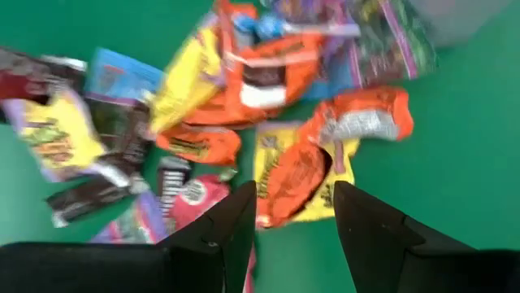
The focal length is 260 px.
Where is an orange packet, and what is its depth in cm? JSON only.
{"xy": [205, 145], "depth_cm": 19.6}
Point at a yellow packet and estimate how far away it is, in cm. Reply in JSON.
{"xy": [53, 125], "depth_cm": 19.6}
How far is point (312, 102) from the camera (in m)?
0.20
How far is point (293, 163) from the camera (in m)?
0.17
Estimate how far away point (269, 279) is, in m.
0.20
